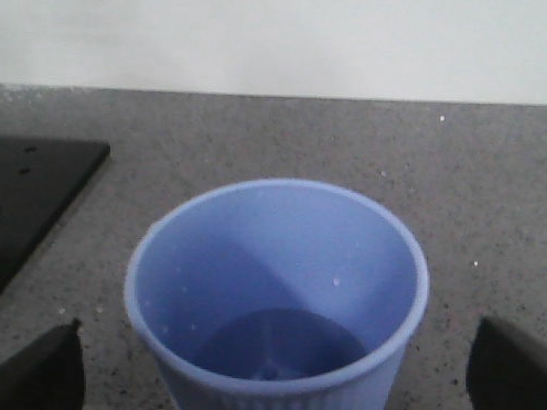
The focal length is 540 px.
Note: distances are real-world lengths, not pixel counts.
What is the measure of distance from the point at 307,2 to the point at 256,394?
1.206 ft

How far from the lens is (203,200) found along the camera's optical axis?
0.592 feet

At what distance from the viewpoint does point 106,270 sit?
308mm

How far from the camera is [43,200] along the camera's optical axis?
35.8 cm

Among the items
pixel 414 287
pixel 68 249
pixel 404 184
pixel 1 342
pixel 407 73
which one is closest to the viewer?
pixel 414 287

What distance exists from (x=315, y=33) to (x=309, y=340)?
0.302 m

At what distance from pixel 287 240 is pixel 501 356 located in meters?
0.108

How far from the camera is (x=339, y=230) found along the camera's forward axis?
186 mm

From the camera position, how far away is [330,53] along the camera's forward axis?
17.76 inches

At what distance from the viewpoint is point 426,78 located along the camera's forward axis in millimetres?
453

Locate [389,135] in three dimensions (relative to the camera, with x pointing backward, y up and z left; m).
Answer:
(-0.422, 0.055, -0.091)

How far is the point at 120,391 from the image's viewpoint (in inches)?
9.58

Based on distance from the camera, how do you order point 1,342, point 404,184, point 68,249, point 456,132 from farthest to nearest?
point 456,132
point 404,184
point 68,249
point 1,342

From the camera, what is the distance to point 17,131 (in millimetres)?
442

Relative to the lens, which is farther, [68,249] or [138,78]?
[138,78]

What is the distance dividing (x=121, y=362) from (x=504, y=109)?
35.9cm

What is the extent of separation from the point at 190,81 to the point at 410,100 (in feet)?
0.636

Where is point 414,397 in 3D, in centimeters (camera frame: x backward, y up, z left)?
(-23.7, -8.5, -6.2)

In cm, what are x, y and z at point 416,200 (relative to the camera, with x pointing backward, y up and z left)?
(-35.4, 0.3, -9.4)

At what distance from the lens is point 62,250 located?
0.324 m

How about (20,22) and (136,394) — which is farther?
(20,22)

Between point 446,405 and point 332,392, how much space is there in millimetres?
131

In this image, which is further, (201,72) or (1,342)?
(201,72)
